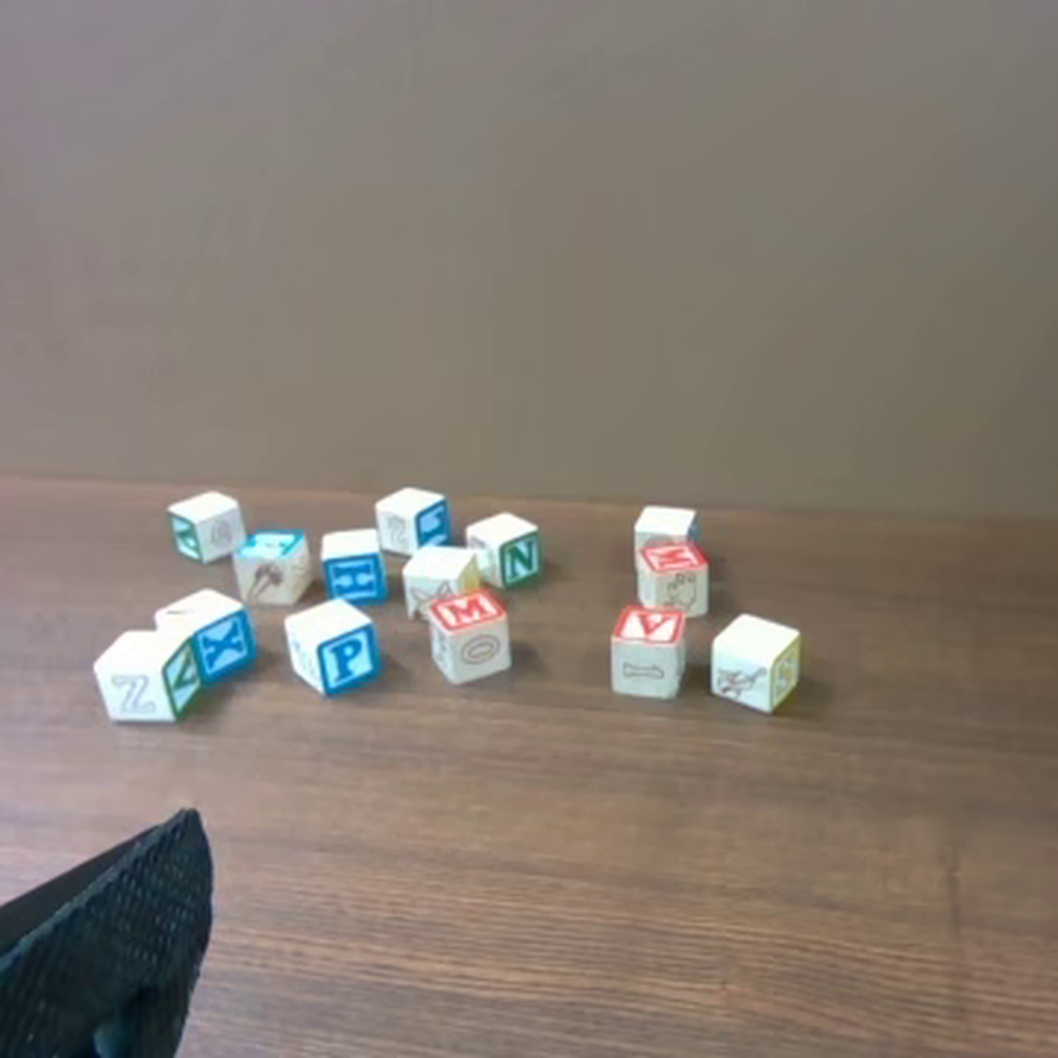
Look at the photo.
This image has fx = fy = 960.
In the real world, how wide is the red-faced cube at (x=465, y=618)? [centimeters] Round it.
Answer: approximately 3 centimeters
Please report the distance between the lens and the pale cube at (x=650, y=630). [centimeters] Round it.
Answer: approximately 44 centimeters
Please work out how wide the pale cube at (x=650, y=630) is. [centimeters] Round it.
Answer: approximately 3 centimeters
Could you estimate how far the red-faced cube at (x=465, y=618) is from the camera? [centimeters] Round it.
Answer: approximately 45 centimeters
